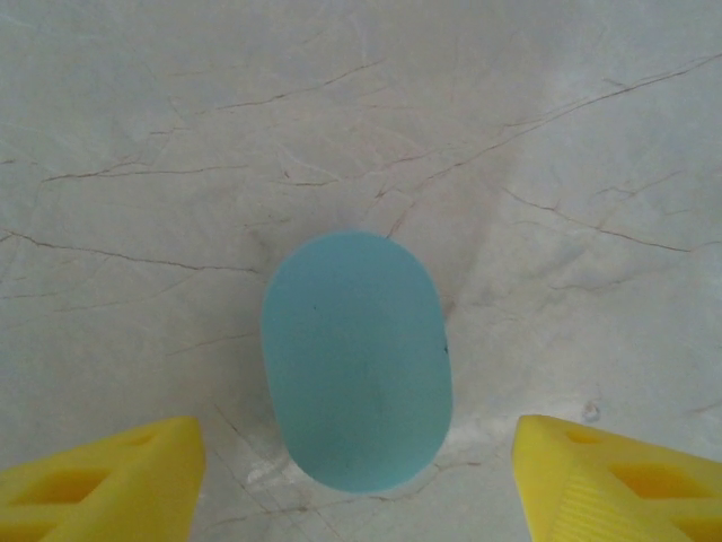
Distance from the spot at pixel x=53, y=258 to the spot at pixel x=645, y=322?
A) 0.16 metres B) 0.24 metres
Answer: A
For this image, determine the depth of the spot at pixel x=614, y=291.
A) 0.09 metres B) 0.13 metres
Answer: B
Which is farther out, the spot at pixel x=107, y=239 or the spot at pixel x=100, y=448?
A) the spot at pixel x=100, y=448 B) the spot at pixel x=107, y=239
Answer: B
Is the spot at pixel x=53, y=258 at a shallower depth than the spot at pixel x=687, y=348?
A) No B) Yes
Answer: B
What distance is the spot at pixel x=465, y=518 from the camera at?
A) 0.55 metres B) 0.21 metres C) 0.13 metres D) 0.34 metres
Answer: C
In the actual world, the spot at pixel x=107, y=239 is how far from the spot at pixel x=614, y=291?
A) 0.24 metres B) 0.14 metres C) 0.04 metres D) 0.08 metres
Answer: B
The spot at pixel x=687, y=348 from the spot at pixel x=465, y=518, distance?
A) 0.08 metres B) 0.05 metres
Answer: A
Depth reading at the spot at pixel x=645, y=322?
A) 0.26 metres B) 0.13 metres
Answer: B
